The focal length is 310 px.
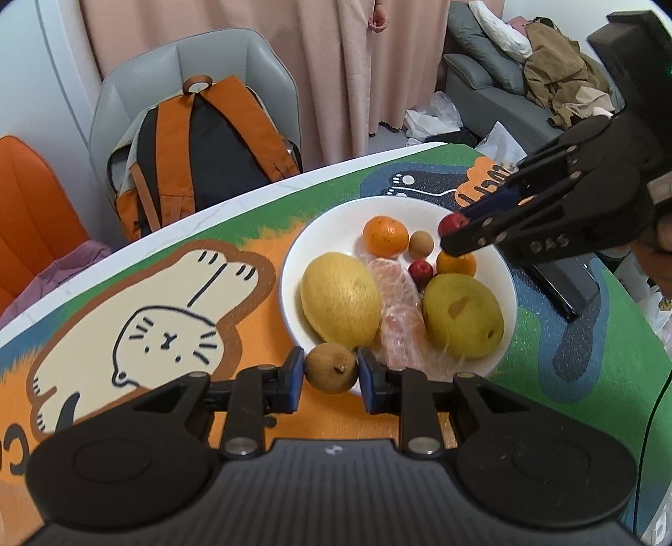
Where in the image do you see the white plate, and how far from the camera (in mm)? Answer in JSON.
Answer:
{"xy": [506, 294], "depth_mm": 250}

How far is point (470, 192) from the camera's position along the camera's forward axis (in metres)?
0.384

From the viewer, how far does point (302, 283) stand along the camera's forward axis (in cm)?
23.9

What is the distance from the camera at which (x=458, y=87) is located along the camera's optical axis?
60.99 inches

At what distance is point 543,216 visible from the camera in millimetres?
122

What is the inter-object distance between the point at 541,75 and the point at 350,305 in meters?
2.049

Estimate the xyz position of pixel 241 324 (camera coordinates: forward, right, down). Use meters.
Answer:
(0.276, -0.084, 0.040)

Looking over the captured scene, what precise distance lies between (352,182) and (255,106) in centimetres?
30.4

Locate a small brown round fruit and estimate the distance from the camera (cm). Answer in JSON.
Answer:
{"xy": [332, 368], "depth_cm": 14.7}

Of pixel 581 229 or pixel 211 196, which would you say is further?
pixel 211 196

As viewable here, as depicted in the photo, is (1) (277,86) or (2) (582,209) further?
(1) (277,86)

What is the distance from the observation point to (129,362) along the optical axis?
9.82 inches

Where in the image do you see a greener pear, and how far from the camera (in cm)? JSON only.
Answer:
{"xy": [461, 321], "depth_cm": 20.7}

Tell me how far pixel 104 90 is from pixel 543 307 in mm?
862

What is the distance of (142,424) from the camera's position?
0.057 m

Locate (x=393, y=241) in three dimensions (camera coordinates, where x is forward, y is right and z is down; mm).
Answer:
(283, 56, -36)

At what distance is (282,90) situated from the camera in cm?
56.1

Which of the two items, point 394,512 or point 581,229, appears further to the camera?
point 581,229

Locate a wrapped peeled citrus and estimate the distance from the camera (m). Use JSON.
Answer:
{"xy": [399, 311], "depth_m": 0.231}

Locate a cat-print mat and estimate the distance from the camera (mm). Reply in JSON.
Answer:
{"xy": [160, 327], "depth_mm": 272}

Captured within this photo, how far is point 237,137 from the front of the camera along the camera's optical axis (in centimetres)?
52.5

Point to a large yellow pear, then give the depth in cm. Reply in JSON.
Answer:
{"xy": [339, 303], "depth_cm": 21.8}

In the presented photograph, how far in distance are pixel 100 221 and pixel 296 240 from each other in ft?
2.499
